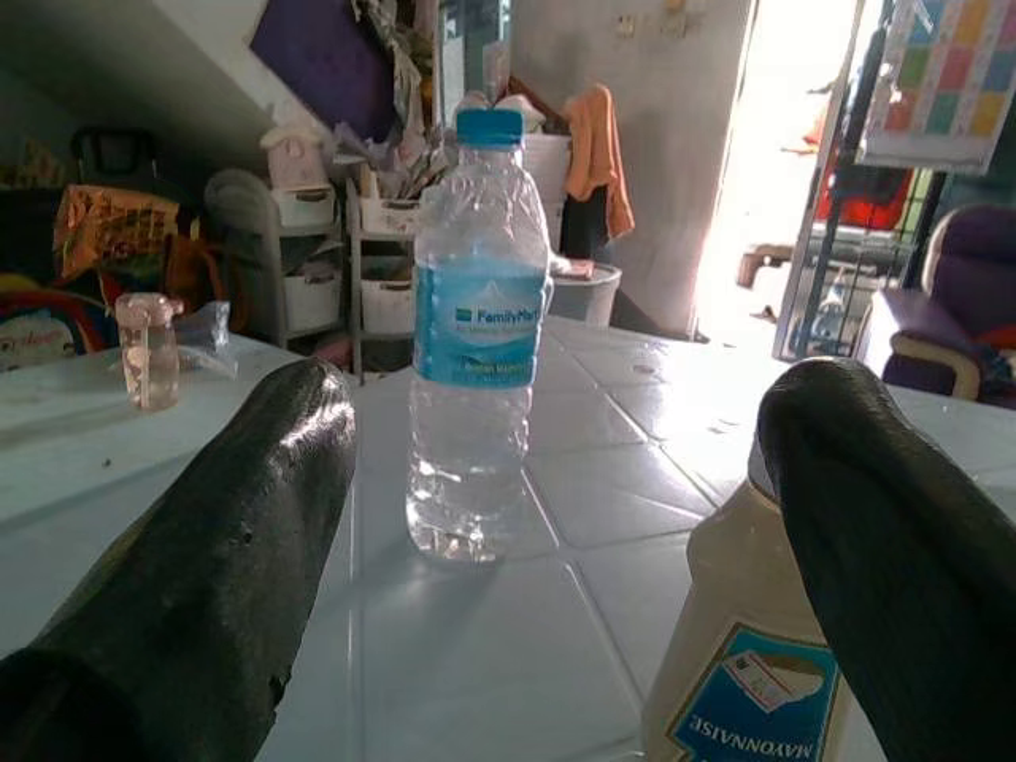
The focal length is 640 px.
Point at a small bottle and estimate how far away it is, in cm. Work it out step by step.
Pixel: (150, 356)
Endpoints: (149, 294), (149, 410)
Span in the image = 410 − 294 = 116 px
Physical span ≈ 18.8 cm
Distance from the camera = focal length × physical span ÷ span in the image = 640 × 18.8 ÷ 116 = 103.7 cm
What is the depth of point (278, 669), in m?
0.069
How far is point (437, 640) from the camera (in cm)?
27.2
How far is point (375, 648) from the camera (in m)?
0.264
